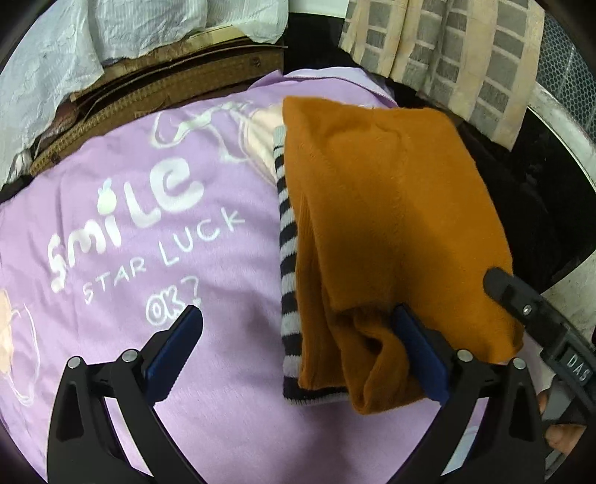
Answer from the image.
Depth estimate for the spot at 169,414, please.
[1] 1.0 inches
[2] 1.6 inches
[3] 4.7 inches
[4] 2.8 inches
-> [3]
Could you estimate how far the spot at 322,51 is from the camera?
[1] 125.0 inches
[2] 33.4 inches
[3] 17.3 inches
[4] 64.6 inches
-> [3]
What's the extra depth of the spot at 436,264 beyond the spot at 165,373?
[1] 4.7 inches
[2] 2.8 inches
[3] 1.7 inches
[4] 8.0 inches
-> [3]
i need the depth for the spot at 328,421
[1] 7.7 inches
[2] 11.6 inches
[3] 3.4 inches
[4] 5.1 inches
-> [4]
